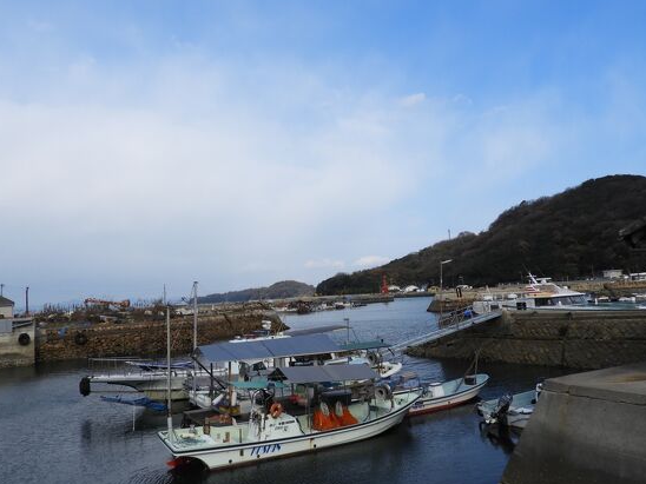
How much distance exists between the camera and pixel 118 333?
52.4 metres

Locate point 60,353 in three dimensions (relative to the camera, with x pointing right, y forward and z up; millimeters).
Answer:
(-25477, 46055, -10894)

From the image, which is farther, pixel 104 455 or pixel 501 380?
pixel 501 380

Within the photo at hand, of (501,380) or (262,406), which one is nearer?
(262,406)

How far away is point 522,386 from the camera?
1060 inches

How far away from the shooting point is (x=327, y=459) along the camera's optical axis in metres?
17.5

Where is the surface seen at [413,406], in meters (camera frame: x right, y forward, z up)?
(4.16, 22.83, -7.68)

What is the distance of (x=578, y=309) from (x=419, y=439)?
64.9 feet

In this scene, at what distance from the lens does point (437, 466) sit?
16.7m

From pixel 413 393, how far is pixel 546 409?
14.4 m

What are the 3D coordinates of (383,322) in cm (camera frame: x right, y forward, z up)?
(949, 7728, -1269)

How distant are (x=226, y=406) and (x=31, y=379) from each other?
2383cm

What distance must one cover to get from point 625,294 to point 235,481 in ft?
190

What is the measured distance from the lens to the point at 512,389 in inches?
1054

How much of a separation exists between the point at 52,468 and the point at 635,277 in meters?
76.4

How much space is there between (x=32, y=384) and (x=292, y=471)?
1034 inches

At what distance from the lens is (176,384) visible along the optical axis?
92.6 ft

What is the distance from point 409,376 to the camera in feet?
88.1

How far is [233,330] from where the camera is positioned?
211 feet

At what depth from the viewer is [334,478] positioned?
15.9 meters

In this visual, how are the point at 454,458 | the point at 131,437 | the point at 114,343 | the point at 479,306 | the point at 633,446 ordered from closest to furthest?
the point at 633,446 < the point at 454,458 < the point at 131,437 < the point at 479,306 < the point at 114,343

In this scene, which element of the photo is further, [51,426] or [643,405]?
[51,426]

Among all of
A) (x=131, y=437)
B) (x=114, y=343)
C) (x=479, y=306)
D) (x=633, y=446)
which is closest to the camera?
(x=633, y=446)
